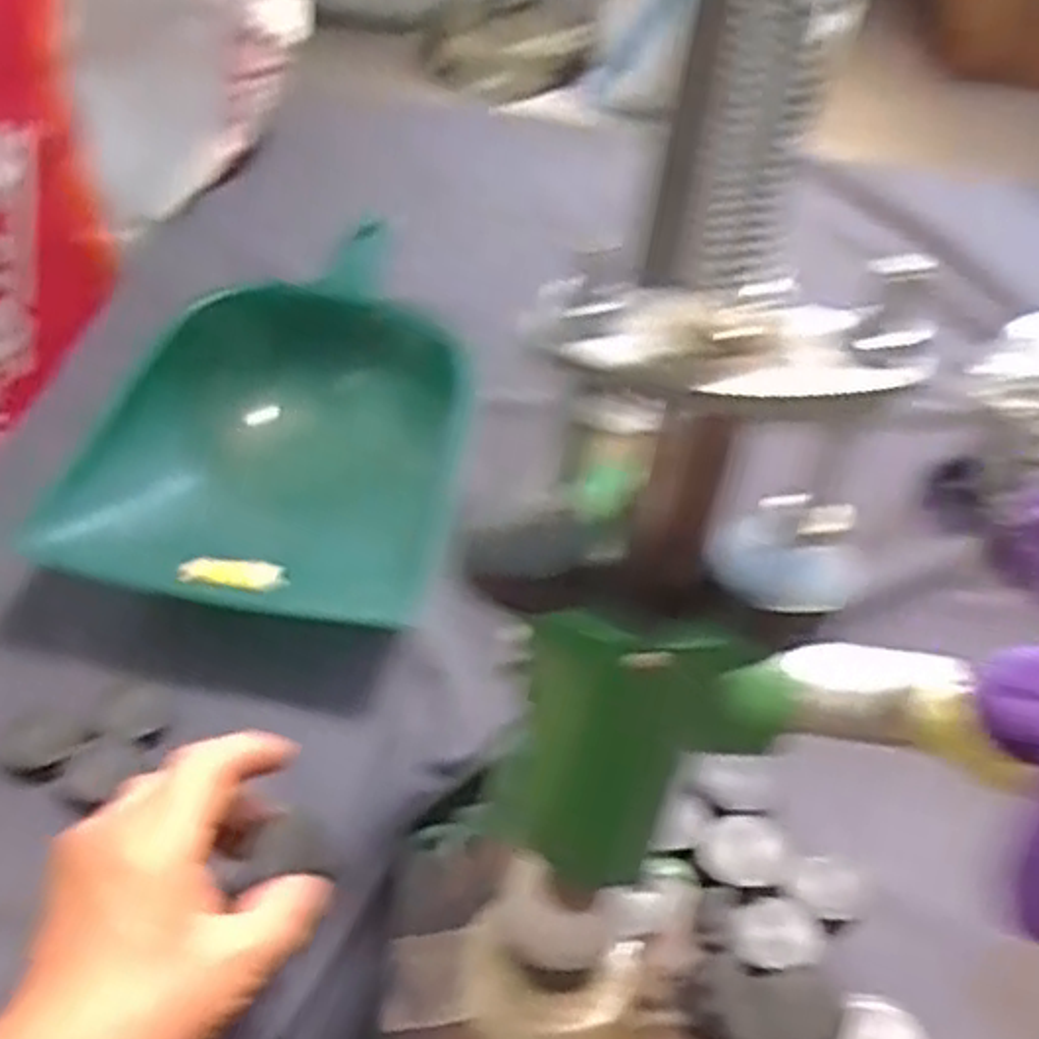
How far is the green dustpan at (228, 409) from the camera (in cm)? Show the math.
Endpoints: (26, 524), (452, 524)
Actual span ≈ 21.9 cm
Span in the image = 452 − 26 = 426 px
Focal length ≈ 1180 px
Depth = focal length × actual span ÷ span in the image = 1180 × 21.9 ÷ 426 = 60.7 cm
